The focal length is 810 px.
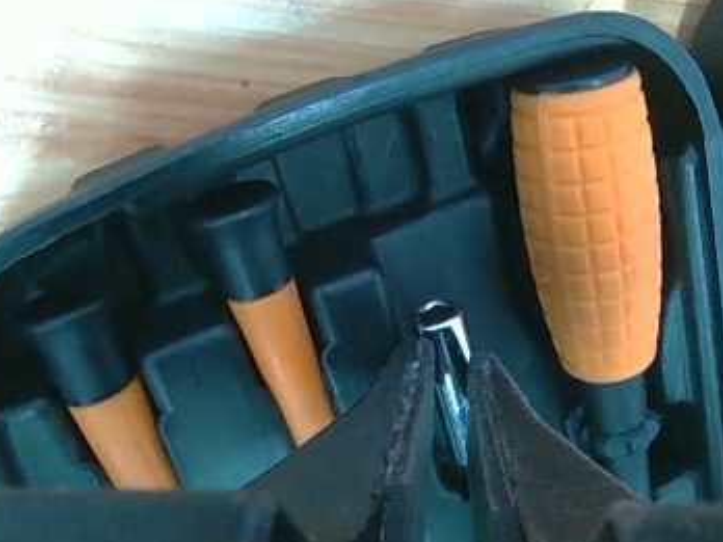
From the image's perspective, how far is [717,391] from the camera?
0.166 m

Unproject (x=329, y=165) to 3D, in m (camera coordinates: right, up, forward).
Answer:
(-0.005, 0.018, 0.142)

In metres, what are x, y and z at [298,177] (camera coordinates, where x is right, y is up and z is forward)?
(-0.011, 0.016, 0.142)

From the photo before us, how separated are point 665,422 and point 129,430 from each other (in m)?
0.112

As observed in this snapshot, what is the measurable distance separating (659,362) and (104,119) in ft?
0.392

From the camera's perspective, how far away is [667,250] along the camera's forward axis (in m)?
0.155

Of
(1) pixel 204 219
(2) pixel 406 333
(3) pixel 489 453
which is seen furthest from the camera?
(2) pixel 406 333

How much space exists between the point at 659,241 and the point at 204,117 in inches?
3.50

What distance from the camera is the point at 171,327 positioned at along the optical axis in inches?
5.43

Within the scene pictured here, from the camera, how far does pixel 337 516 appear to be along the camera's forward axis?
0.073 m

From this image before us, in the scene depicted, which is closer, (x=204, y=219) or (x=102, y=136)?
(x=204, y=219)

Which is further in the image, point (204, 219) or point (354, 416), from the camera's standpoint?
point (204, 219)

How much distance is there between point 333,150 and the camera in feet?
0.463

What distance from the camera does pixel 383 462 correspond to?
9.1 cm

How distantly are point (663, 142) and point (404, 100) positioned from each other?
0.179 feet

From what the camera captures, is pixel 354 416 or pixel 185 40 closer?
pixel 354 416

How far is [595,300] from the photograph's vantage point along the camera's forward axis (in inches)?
5.73

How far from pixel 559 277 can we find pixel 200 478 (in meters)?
0.072

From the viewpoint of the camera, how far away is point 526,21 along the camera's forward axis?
0.171m

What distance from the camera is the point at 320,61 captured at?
16.0cm

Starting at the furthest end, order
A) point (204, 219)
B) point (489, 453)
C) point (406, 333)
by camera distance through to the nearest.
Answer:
point (406, 333) → point (204, 219) → point (489, 453)

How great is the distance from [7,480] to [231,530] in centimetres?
10.7

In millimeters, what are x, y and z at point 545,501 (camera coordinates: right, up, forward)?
(18, -22, 78)
